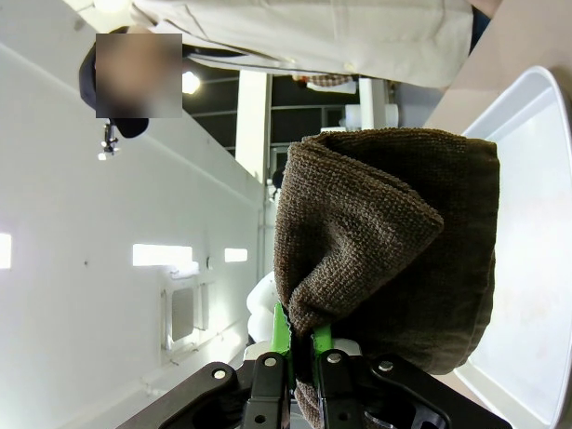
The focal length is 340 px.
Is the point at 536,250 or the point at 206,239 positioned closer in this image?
the point at 536,250

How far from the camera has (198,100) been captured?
5412 mm

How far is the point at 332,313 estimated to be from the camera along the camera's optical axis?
0.376 feet

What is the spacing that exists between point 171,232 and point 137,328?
0.960 meters

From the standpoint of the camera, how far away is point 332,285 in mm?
111

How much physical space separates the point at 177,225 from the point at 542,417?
314.9cm

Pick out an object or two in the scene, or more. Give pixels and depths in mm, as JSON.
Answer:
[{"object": "nubby brown cloth", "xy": [392, 259], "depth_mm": 106}]

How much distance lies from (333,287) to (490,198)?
0.072 m

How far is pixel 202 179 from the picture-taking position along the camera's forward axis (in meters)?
3.636

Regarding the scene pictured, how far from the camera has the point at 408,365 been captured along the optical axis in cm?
9.3

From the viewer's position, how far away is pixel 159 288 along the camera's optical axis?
2.740 m

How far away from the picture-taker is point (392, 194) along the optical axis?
0.102 m

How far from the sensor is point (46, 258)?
1.646 meters

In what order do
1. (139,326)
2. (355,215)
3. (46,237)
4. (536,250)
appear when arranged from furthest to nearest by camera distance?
(139,326)
(46,237)
(536,250)
(355,215)

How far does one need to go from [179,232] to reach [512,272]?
3.079m

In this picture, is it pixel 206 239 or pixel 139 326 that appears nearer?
pixel 139 326

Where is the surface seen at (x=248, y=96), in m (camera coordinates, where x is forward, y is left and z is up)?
(5.401, 0.615, 1.967)

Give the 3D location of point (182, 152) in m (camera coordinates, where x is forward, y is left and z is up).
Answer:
(3.251, 1.029, 0.626)
